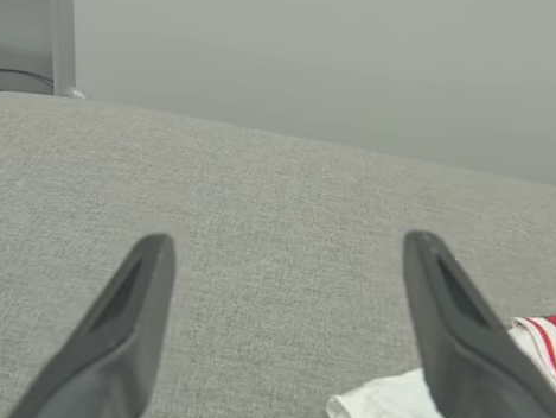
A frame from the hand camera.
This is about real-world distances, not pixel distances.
Find the distance between the spot at pixel (94,10) and the spot at pixel (442,381).
=> Roughly 68.4 centimetres.
What distance separates the spot at pixel (313,112) from the spot at pixel (103,6)?
=> That's roughly 27.4 centimetres.
Compare the depth of the spot at pixel (94,10) and the spot at pixel (342,305). Which is farther?
=> The spot at pixel (94,10) is deeper.
